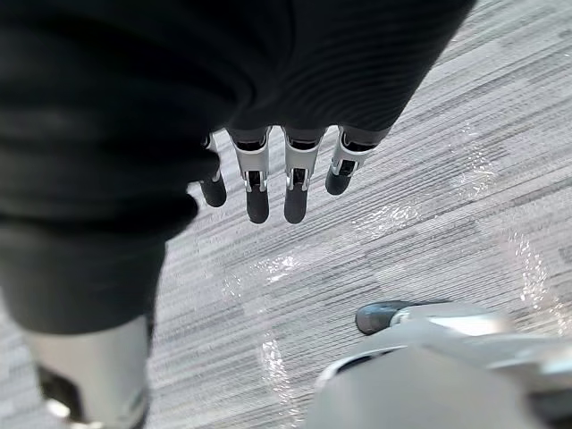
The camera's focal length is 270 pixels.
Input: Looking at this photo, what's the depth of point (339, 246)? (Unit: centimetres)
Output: 56.8 cm.
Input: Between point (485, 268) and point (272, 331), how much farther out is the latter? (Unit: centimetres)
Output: 10.9 cm.
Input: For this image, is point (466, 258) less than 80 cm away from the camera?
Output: Yes.
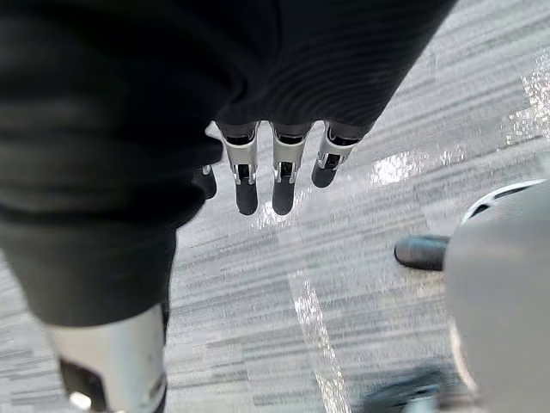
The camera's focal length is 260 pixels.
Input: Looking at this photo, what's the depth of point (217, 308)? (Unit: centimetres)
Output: 63.4 cm.
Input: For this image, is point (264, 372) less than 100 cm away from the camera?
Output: Yes.
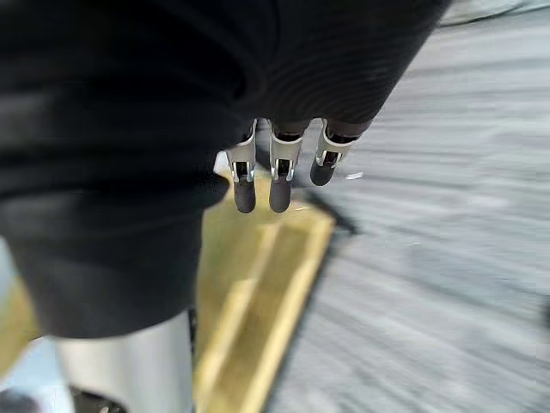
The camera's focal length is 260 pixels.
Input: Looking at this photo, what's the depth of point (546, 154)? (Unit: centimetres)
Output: 44.9 cm.
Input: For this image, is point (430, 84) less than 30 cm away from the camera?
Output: No.
